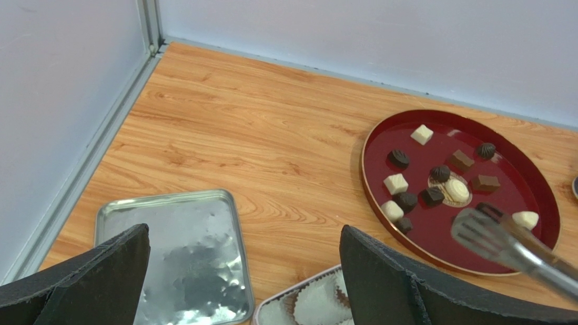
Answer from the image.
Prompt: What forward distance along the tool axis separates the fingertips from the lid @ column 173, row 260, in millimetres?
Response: 132 millimetres

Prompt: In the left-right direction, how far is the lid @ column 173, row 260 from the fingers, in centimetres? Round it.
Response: 9 centimetres left

